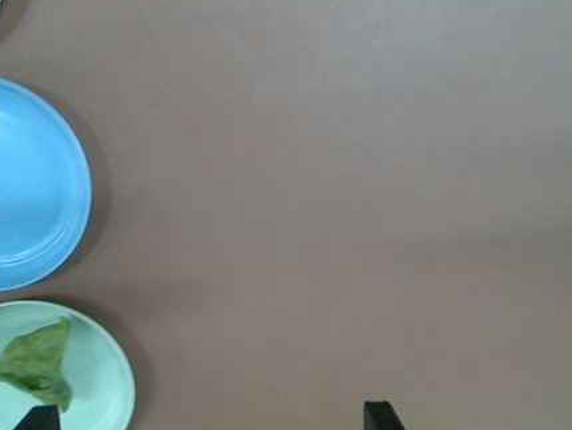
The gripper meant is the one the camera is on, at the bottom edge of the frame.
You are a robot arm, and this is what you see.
[request] Quick one: fingertip distance to the lettuce?
A. 36.6 centimetres
B. 70.2 centimetres
[reply] A. 36.6 centimetres
